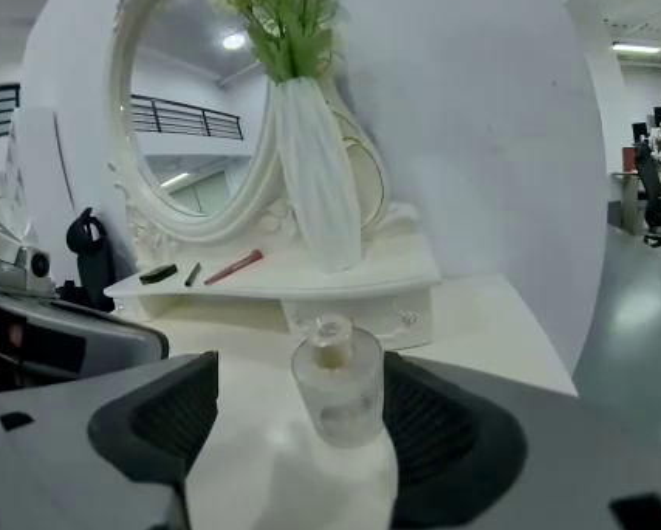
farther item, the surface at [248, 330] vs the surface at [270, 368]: the surface at [248, 330]
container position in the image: [339, 382]
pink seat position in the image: no pink seat visible
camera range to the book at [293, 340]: no book visible
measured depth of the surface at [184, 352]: 32.0 centimeters
